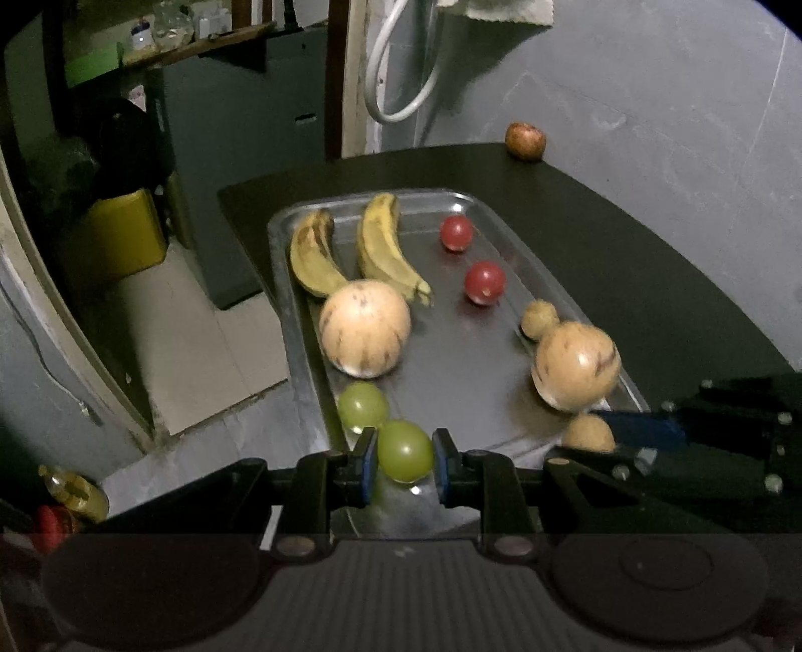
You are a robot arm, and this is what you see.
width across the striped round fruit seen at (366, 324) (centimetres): 5
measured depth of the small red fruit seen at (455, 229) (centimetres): 29
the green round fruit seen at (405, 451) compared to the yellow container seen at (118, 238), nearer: green round fruit
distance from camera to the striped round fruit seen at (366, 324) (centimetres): 19
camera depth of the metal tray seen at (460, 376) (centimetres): 23
